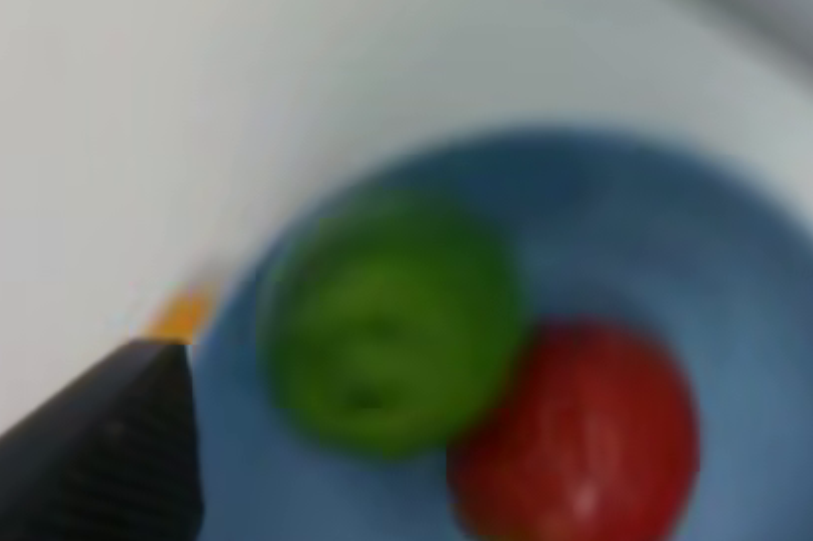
**Question:** how much further forward from the gripper tips to the bowl at column 792, row 324
Report lengths in centimetres. A rough figure will do.
**Answer:** around 20 cm

**Question:** Determine the left-right offset of the bowl at column 792, row 324 from the fingertips. Report lengths in centimetres. A rough figure will do.
**Answer:** 6 cm to the right

